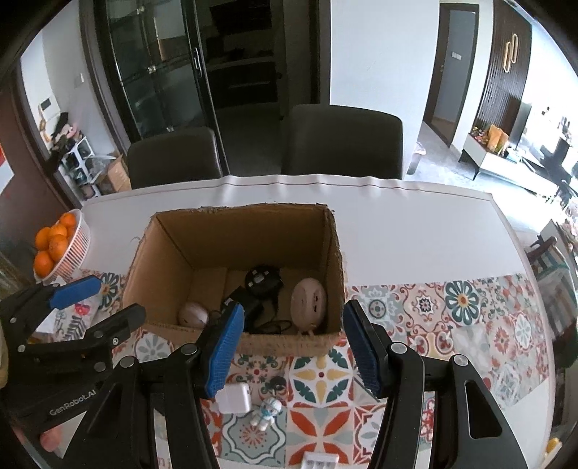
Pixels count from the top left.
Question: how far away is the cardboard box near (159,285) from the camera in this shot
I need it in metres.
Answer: Close to 0.266m.

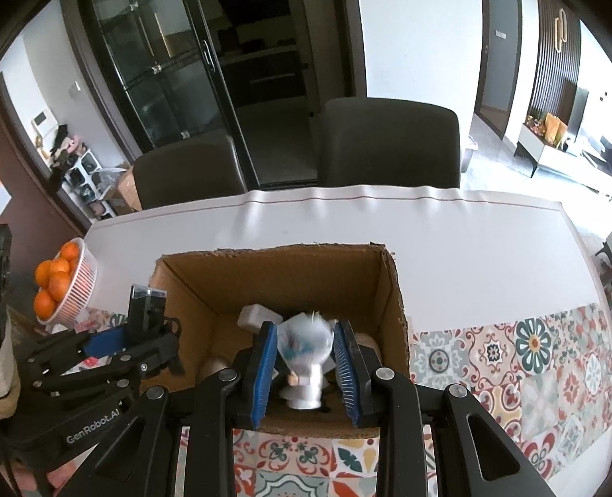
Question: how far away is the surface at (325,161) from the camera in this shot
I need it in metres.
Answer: Close to 0.626m.

